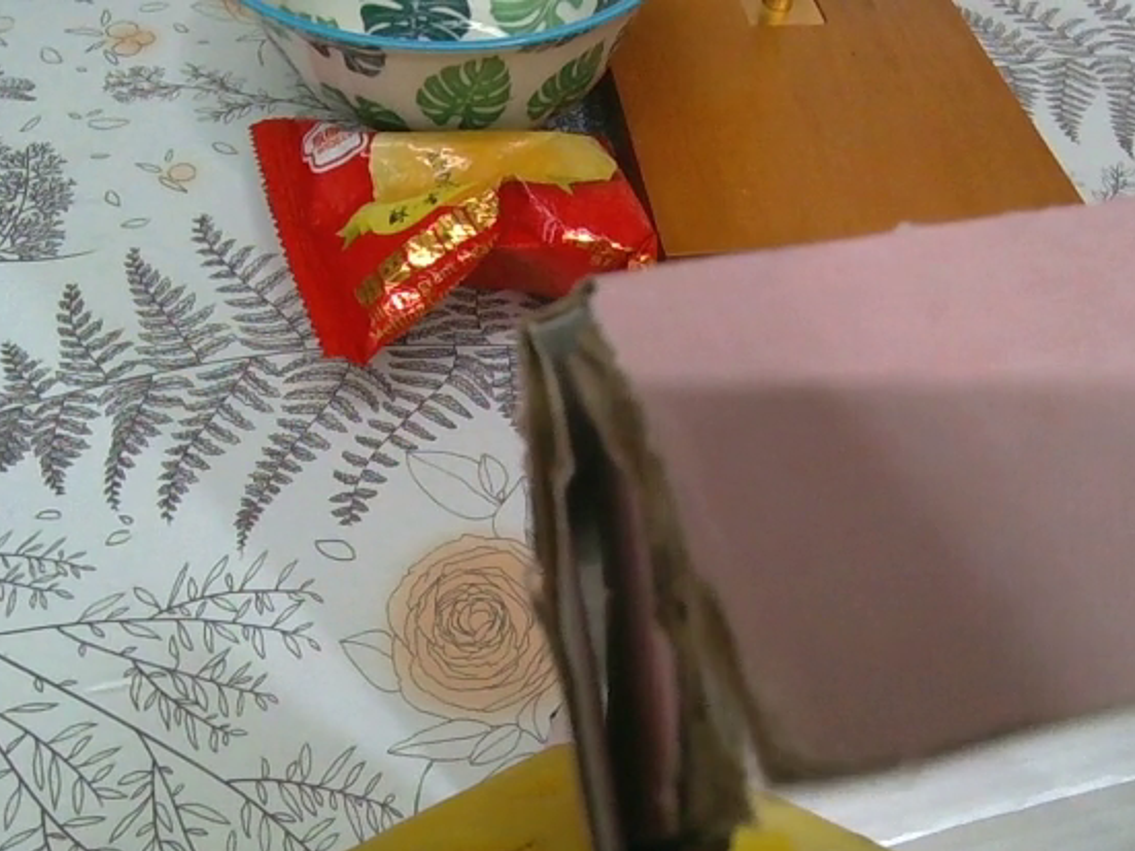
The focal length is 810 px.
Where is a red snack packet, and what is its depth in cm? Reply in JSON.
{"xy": [388, 217], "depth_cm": 17.9}
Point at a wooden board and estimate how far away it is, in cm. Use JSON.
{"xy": [868, 122], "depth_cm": 22.7}
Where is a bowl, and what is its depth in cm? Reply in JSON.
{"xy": [396, 62], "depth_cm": 17.7}
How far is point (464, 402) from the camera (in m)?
0.194
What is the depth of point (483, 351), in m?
0.202
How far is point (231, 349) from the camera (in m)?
0.197
